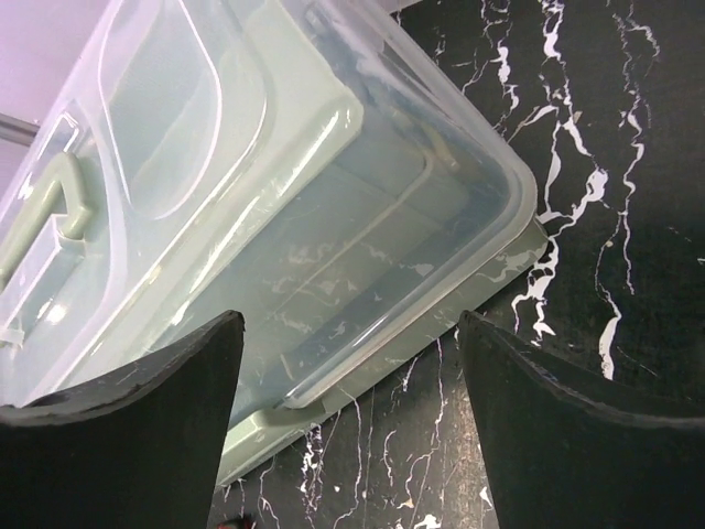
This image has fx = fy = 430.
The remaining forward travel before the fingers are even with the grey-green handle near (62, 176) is 9.7 cm.
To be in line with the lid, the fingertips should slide 6.8 cm left.
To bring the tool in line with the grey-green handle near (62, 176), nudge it left.
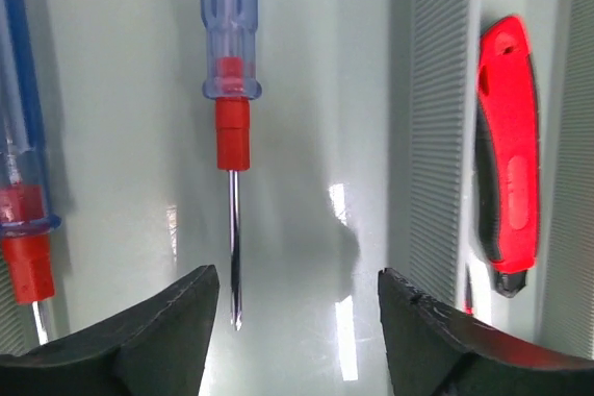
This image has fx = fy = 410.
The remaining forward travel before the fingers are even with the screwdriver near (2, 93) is 3.3 cm.
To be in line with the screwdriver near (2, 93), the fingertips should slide 9.5 cm left.
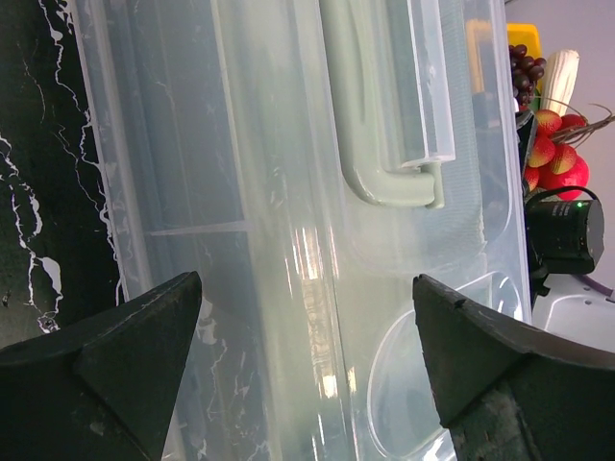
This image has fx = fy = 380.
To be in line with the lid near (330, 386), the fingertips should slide 1.0 cm right.
